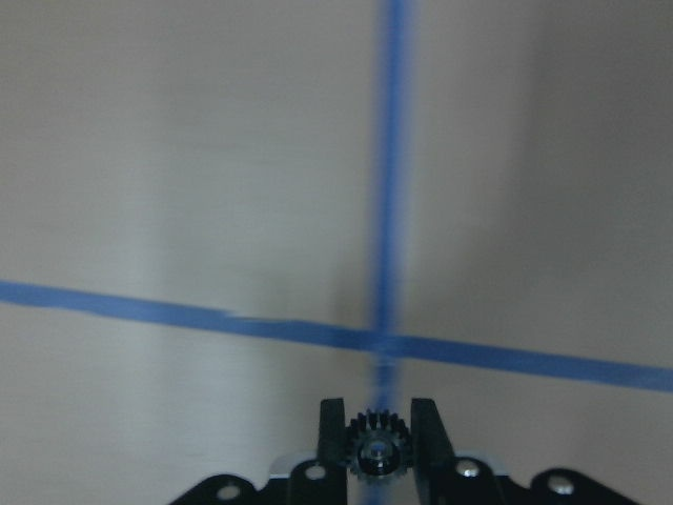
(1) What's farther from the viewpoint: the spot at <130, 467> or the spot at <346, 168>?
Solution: the spot at <130, 467>
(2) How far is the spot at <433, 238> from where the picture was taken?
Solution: 0.192 meters
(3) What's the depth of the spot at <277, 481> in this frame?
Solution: 0.120 meters
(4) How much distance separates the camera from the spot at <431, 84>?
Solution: 0.180 meters
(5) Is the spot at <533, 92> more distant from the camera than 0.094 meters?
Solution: yes
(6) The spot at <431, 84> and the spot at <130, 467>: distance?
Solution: 0.215 meters
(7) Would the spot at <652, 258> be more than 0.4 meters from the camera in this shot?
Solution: no
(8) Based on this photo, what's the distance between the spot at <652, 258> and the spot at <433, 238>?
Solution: 0.083 meters
